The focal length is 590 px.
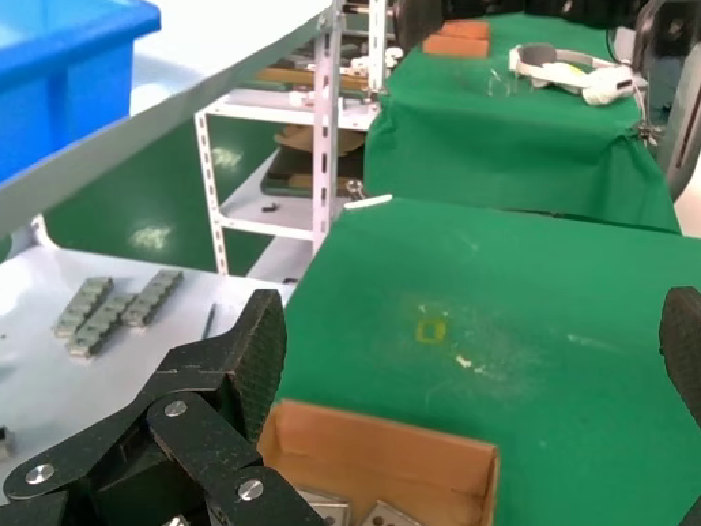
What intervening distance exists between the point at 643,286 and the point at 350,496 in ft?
1.543

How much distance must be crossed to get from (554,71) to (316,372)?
1.178 meters

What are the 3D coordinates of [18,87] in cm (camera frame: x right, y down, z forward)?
(-13.5, -7.2, 26.3)

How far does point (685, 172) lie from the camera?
6.027ft

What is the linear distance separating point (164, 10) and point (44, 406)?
0.441 m

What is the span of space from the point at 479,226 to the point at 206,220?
194.3 cm

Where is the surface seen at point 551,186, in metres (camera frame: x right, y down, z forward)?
(0.490, -0.188, 1.392)

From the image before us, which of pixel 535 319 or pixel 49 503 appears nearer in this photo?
pixel 49 503

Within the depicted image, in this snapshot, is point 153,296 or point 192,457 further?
point 153,296

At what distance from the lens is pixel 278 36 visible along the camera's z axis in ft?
1.729

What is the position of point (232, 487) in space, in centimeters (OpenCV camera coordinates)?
(-1.7, 3.3, 9.0)

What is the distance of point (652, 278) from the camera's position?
72.3 centimetres

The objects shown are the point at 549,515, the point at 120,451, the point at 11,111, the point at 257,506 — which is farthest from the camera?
the point at 549,515

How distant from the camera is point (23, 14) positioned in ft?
1.178

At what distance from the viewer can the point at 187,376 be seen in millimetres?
121

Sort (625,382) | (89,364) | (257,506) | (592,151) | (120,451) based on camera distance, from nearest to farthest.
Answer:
(257,506)
(120,451)
(625,382)
(89,364)
(592,151)

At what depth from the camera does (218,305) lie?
837mm

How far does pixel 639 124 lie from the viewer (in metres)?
1.271

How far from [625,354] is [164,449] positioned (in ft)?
1.984

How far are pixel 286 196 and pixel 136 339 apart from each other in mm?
1128

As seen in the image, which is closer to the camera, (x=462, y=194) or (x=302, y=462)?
(x=302, y=462)

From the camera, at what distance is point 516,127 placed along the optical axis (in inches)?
52.44

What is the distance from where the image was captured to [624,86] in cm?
141.1
